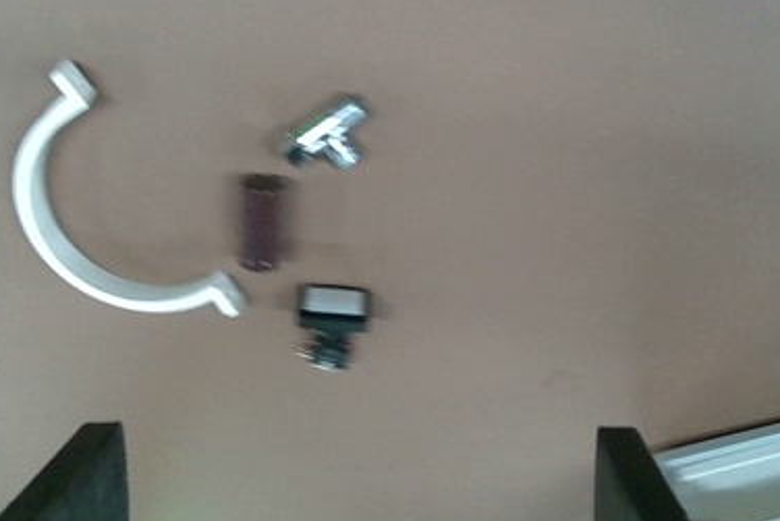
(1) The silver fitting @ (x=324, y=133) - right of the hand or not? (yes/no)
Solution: no
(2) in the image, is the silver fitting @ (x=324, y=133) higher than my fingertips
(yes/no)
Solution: yes
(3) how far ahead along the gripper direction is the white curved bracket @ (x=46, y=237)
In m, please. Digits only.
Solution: 0.373
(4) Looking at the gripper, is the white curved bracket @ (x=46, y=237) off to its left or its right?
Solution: left
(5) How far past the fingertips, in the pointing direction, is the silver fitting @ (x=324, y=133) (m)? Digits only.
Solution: 0.361
